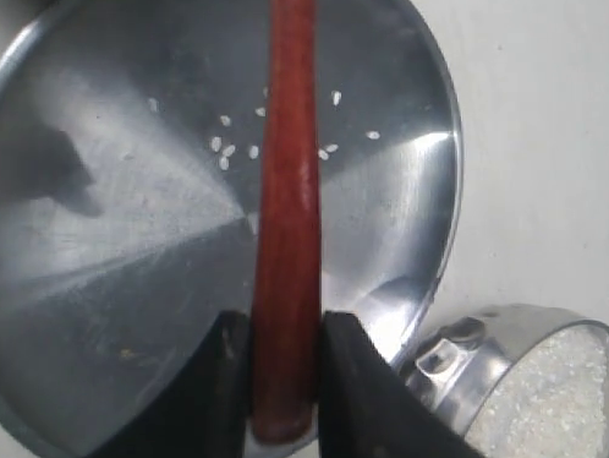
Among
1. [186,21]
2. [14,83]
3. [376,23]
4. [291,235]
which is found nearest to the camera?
[291,235]

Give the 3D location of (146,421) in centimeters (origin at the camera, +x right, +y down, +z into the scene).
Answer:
(-2.0, 2.5, 7.9)

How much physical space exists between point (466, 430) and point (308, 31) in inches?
7.08

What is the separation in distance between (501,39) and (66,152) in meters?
0.208

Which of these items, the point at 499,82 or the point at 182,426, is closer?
the point at 182,426

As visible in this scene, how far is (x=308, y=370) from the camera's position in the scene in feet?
0.357

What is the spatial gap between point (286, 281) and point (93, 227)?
110 millimetres

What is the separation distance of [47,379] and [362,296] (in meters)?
0.132

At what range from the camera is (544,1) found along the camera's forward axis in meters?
0.297

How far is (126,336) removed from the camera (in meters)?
0.212

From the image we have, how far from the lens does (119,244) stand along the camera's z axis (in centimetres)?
20.1

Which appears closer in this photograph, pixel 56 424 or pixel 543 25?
pixel 56 424

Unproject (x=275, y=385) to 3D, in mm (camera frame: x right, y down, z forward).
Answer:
(-5, 27, 107)

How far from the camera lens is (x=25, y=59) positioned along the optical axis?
0.156m

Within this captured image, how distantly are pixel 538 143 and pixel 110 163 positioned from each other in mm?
231

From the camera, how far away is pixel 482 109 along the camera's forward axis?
0.955 feet

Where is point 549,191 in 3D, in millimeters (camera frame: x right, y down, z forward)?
(137, -21, 342)

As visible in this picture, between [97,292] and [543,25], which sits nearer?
[97,292]

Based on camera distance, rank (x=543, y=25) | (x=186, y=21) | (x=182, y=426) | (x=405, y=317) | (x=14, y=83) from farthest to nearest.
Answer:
(x=543, y=25)
(x=405, y=317)
(x=186, y=21)
(x=14, y=83)
(x=182, y=426)

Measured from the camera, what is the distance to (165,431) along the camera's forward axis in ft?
0.250

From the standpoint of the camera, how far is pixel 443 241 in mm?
274

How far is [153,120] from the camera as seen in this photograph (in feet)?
0.641

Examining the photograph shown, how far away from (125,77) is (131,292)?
7.3 cm
